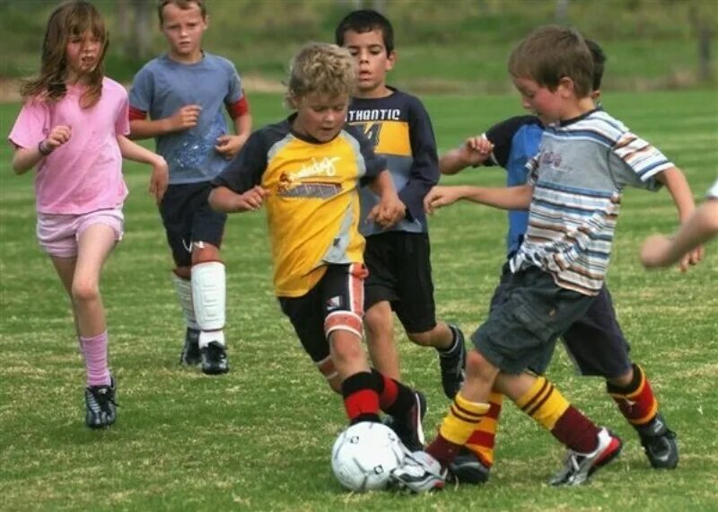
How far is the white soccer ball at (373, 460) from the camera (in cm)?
1254.7
